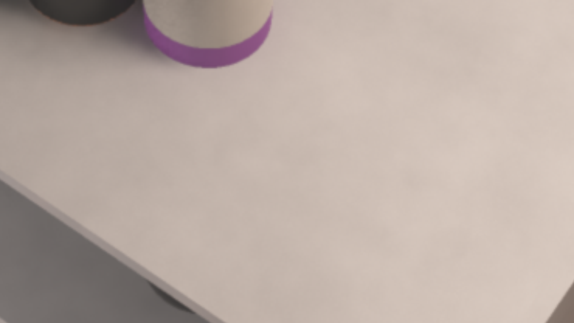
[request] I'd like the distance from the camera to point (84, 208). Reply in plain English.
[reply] Around 65.1 cm.
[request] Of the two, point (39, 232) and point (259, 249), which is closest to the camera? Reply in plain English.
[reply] Point (259, 249).
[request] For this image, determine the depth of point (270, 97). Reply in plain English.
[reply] The depth is 68.4 cm.
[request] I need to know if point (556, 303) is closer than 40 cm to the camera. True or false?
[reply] false
